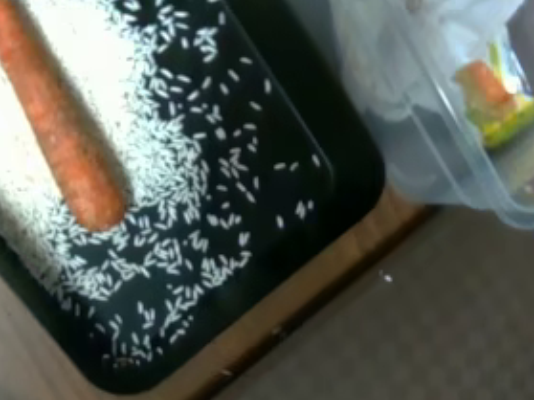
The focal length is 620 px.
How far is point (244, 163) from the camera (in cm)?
33.8
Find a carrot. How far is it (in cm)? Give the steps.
Position in the image: (81, 165)
Endpoints: (24, 110), (67, 89)
Size in the image = √((67 - 24)² + (110 - 89)²) = 48 px
Physical size ≈ 2.2 cm
Depth = focal length × physical size / size in the image = 620 × 2.2 / 48 = 28.4 cm
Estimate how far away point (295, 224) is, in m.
0.350
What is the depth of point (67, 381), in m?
0.331
